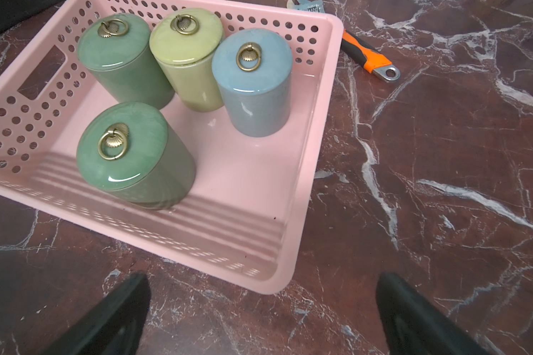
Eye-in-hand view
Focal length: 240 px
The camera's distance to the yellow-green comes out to 241 mm.
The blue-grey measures 71 mm across.
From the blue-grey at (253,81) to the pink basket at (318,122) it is 68 mm.
